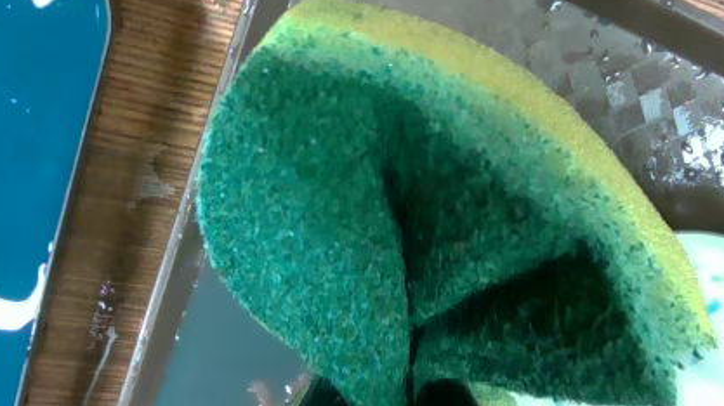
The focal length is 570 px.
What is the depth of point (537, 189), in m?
0.071
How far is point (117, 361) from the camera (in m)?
0.209
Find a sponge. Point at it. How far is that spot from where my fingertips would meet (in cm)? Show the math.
Where the fingertips would meet: at (388, 364), depth ≈ 9.5 cm
Sponge: at (440, 238), depth ≈ 7.6 cm
Ahead = object depth - fingertip depth = 7.6 - 9.5 = -1.9 cm
Right of the fingertips ≈ 0.7 cm
Down from the fingertips ≈ -2.4 cm
Distance = sqrt(ahead^2 + right^2 + down^2) = sqrt((-1.9)^2 + 0.7^2 + (-2.4)^2) = 3.1 cm
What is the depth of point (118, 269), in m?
0.200
